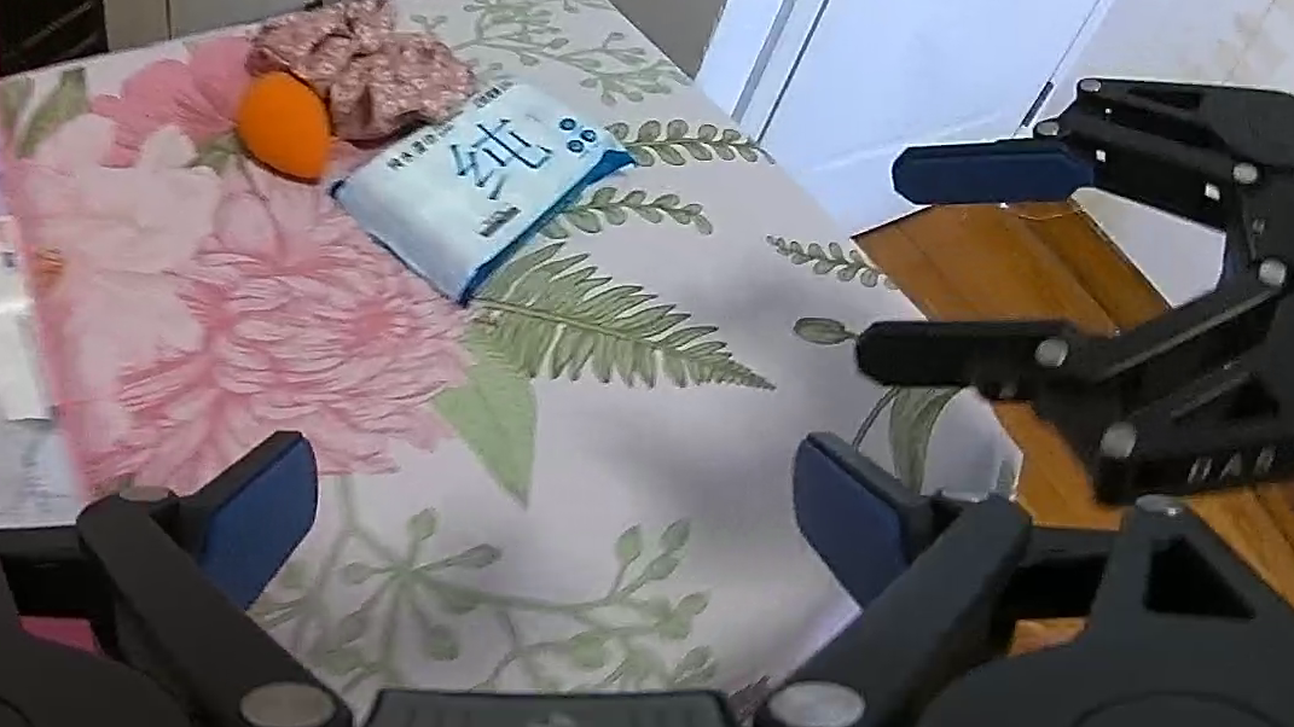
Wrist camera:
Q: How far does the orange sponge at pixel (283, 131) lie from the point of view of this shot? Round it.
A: about 0.38 meters
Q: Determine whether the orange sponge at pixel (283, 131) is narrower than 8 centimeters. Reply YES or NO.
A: YES
